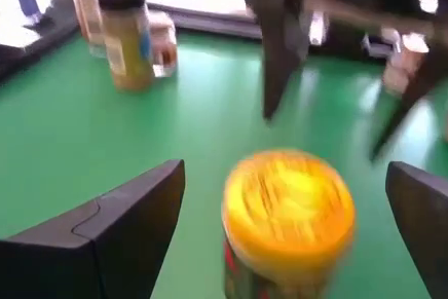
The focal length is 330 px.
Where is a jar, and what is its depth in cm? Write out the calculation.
Position in the image: (126, 38)
Endpoints: (104, 41), (148, 35)
Span in the image = √((148 - 104)² + (41 - 35)²) = 44 px
Physical span ≈ 4.3 cm
Distance = focal length · physical span / span in the image = 330 · 4.3 / 44 = 32.2 cm
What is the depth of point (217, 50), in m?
0.441
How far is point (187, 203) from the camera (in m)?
0.246
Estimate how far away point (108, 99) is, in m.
0.340
